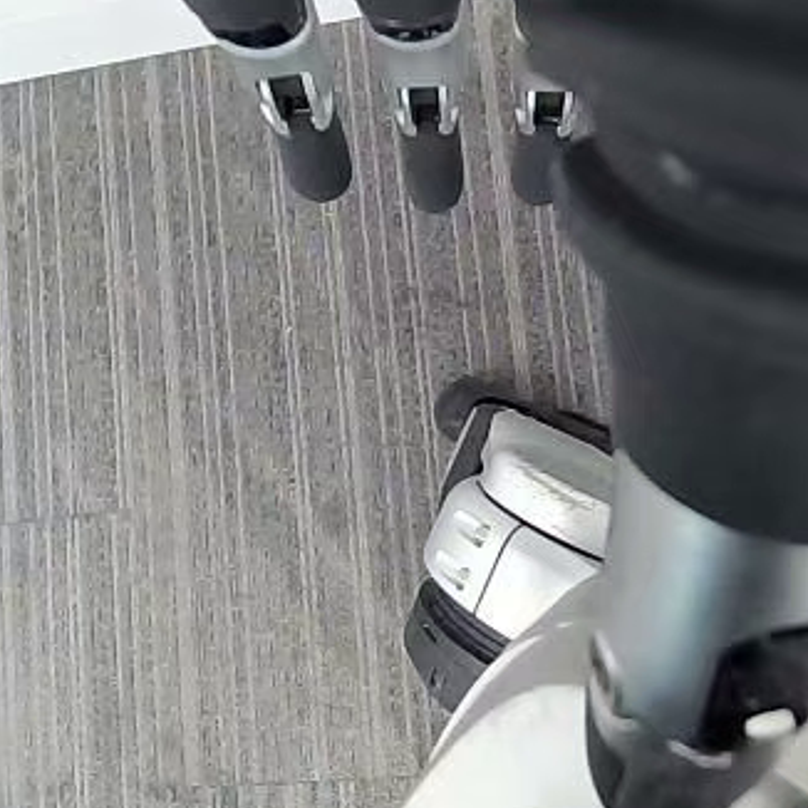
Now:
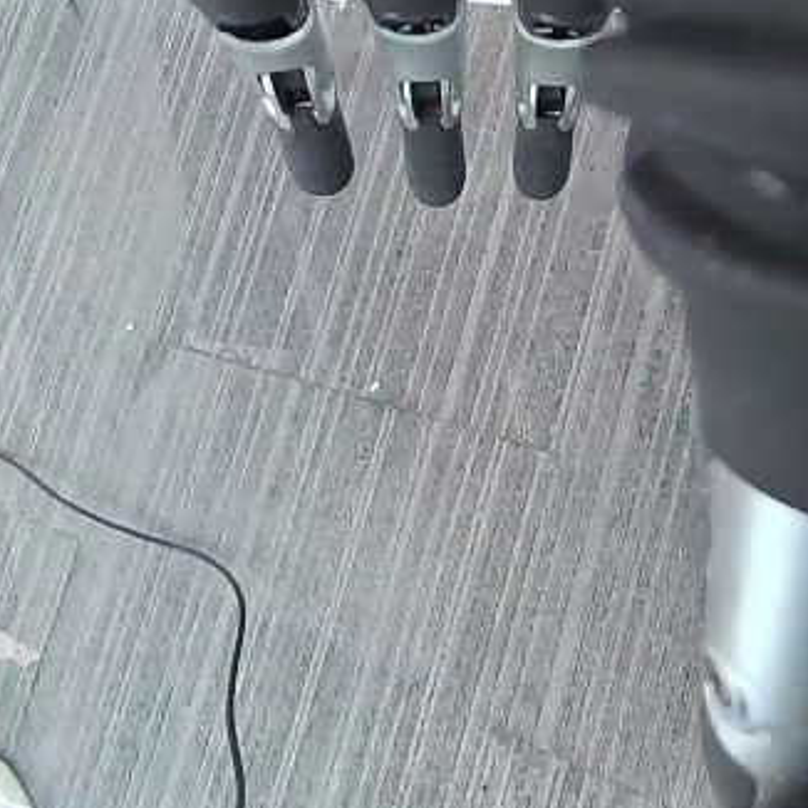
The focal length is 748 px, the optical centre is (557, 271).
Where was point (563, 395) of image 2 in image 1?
[115, 453]
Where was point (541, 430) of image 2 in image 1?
[105, 494]
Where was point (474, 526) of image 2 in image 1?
[71, 611]
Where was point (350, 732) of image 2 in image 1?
out of view
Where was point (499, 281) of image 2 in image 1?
[22, 367]
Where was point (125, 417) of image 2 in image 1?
out of view
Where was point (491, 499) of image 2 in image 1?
[79, 578]
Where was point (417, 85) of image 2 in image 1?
moved
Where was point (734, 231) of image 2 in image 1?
on the gripper
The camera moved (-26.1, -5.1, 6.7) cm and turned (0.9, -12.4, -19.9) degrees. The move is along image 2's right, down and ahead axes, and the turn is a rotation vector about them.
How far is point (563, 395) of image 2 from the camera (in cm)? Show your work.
Same point in image 1: (115, 453)
Lens distortion: small
With the camera's turn undone = (115, 453) rotated by (-0.9, 12.4, 19.9) degrees = (276, 327)
Shift in x = 276 - 563 = -287 px
Pixels from centre = 276 - 557 = -281 px
Depth = (focal length * move right - pixels from centre * move ahead) / shift = (748 * (-26.1) - (-281) * 6.7) / (-287) = (-19522.8 - (-1882.7)) / (-287) = -17640.1 / (-287) = 61.5 cm
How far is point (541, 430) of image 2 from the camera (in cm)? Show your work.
Same point in image 1: (105, 494)
Lens distortion: small
With the camera's turn undone = (105, 494) rotated by (-0.9, 12.4, 19.9) degrees = (256, 358)
Shift in x = 256 - 541 = -285 px
Pixels from centre = 256 - 557 = -301 px
Depth = (focal length * move right - pixels from centre * move ahead) / shift = (748 * (-26.1) - (-301) * 6.7) / (-285) = (-19522.8 - (-2016.7)) / (-285) = -17506.1 / (-285) = 61.4 cm
